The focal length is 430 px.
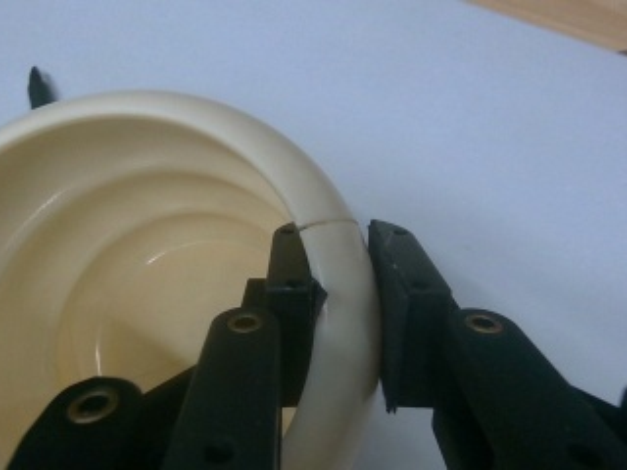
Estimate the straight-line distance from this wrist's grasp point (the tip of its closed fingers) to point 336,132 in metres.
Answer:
0.122

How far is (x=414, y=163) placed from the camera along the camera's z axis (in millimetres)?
211

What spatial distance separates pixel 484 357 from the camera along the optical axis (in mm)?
63

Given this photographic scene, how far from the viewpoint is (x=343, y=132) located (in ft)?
0.720

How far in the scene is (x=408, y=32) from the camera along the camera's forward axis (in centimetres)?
24.9

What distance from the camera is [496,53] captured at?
241 millimetres

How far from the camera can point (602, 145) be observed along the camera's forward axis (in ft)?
0.702

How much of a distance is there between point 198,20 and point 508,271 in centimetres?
22.4

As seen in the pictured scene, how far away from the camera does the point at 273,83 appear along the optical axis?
23.4cm

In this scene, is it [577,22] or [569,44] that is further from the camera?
[577,22]

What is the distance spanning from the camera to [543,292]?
18.3cm

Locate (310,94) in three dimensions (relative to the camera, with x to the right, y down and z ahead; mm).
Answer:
(-2, -76, 230)

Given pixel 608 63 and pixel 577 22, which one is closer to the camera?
pixel 608 63

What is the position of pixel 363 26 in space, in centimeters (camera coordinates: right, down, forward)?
(2.9, -12.3, 25.2)

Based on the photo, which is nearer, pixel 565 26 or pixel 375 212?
pixel 375 212

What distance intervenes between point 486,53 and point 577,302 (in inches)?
5.65

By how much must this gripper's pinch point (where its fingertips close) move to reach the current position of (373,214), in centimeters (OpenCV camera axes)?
(2.3, -1.6, 8.7)

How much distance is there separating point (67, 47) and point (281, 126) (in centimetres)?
14.6

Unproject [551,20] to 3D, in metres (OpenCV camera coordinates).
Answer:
(0.154, -0.139, 0.279)

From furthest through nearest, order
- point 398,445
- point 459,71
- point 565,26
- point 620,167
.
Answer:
point 565,26, point 459,71, point 620,167, point 398,445

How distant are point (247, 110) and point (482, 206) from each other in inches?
5.05

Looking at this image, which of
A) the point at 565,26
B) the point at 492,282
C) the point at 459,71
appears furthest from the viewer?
the point at 565,26

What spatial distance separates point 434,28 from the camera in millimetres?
250

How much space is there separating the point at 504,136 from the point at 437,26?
3.27 inches

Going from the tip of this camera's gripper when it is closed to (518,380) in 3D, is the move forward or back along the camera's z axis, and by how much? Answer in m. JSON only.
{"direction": "back", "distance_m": 0.055}

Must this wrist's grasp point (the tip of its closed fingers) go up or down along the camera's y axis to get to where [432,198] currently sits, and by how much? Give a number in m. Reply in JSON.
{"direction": "up", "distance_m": 0.024}

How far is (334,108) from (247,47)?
0.068 metres
